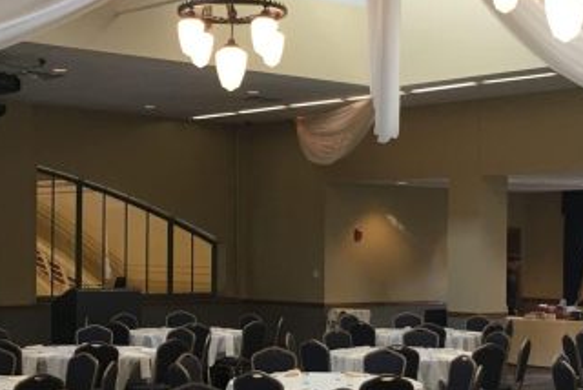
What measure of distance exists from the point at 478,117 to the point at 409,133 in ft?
4.59

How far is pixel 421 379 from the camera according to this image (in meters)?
11.3

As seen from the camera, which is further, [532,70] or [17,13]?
[532,70]

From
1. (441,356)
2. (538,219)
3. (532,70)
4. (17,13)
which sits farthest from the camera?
(538,219)

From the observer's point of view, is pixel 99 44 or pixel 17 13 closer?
pixel 17 13

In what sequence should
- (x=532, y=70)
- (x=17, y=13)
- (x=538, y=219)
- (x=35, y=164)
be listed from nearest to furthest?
(x=17, y=13)
(x=532, y=70)
(x=35, y=164)
(x=538, y=219)

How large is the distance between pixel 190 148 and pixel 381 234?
3596 millimetres

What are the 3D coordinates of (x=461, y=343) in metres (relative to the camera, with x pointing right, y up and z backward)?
(2.12, -1.85, -14.71)

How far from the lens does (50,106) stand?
17936 mm

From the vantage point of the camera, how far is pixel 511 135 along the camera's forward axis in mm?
16887

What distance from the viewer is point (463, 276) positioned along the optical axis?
57.5ft

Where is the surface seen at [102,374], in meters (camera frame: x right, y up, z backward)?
(-1.68, -1.60, -10.45)

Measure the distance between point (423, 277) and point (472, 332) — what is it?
19.3 feet

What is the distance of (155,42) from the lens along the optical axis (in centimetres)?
1364

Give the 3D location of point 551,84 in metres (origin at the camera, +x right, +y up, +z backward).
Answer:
(3.36, 1.42, -15.51)

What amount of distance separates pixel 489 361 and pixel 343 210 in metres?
8.32

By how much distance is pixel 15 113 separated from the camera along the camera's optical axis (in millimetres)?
17246

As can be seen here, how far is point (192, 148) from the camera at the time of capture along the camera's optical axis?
65.2ft

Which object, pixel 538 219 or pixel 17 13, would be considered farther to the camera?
pixel 538 219

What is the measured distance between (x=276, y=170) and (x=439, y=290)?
388cm

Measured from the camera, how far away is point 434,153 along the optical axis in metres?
18.0

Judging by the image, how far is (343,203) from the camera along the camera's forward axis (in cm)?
1964

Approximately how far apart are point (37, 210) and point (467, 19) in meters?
7.32
